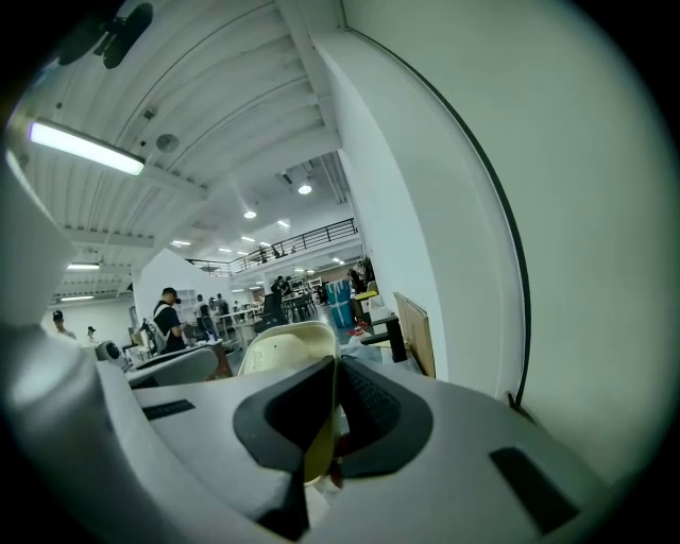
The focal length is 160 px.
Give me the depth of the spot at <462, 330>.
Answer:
29.5 cm
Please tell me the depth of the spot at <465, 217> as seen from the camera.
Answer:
29.3 cm
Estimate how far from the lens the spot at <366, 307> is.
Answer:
266.5 cm
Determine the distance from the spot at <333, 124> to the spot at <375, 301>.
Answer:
244.1 cm
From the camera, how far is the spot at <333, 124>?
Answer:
140.1 cm
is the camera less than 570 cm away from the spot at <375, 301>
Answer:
yes
